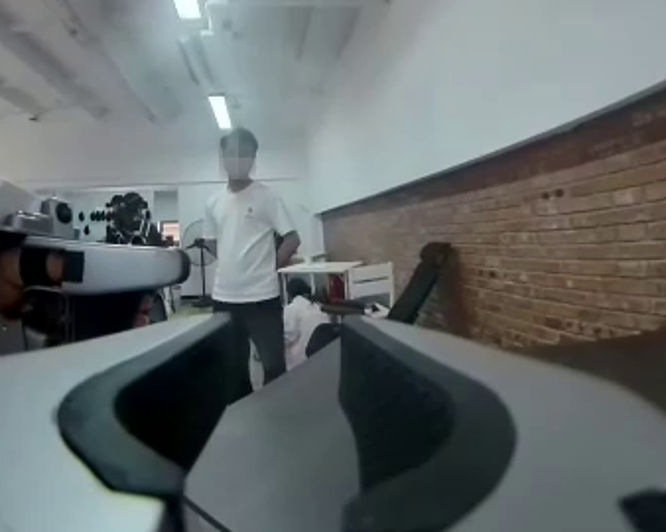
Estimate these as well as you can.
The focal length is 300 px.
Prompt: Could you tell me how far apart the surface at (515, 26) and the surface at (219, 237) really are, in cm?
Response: 173.8 centimeters

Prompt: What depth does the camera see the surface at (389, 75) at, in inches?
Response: 76.1 inches

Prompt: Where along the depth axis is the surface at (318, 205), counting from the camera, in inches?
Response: 197.1 inches

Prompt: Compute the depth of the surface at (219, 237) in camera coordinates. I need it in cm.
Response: 157.5 centimeters

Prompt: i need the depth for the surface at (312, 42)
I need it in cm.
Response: 258.3 centimeters

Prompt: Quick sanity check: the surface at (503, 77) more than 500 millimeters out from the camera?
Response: yes

